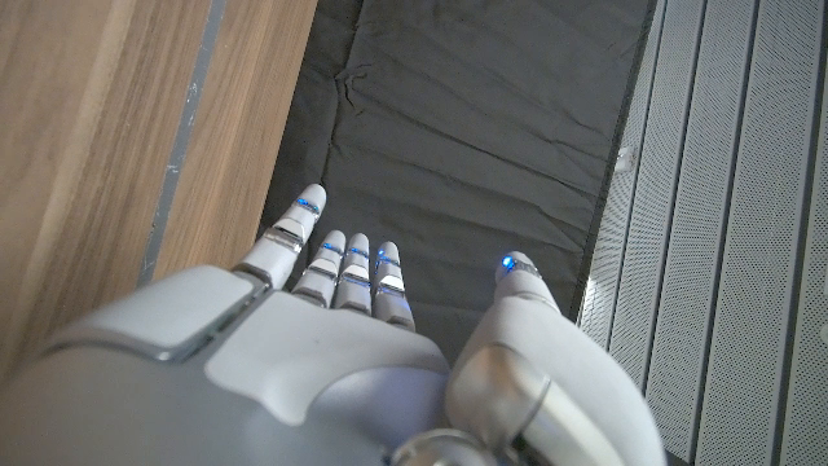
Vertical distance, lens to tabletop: 6 inches
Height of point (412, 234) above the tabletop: 11 inches
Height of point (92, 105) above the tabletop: 0 inches
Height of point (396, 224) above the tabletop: 10 inches
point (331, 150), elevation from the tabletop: 3 inches
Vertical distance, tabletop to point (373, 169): 7 inches
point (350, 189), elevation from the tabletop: 5 inches
